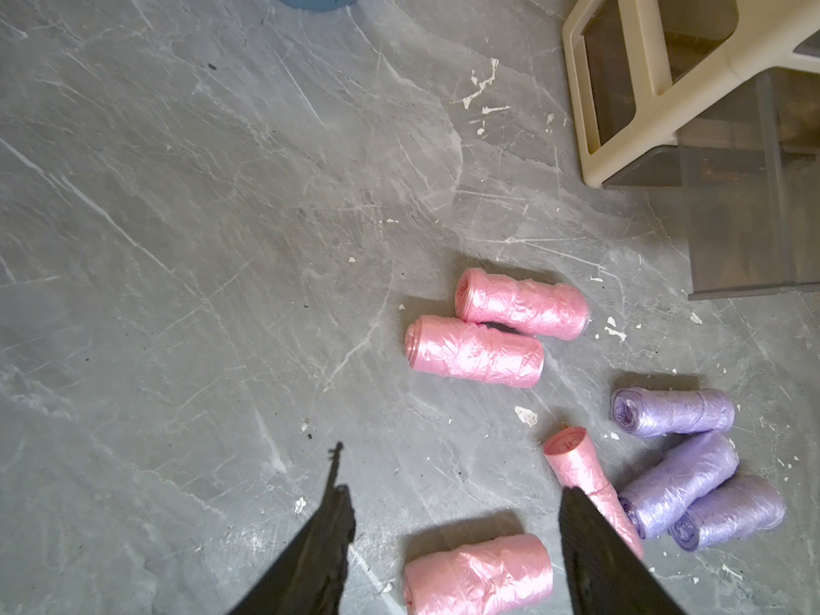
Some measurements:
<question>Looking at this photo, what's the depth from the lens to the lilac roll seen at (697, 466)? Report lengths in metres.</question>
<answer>0.292</answer>
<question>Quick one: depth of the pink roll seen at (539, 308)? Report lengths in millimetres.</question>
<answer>267</answer>
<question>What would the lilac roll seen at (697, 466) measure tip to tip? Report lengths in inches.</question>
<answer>4.3</answer>
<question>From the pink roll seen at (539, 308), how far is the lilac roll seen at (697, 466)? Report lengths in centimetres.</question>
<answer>18.5</answer>
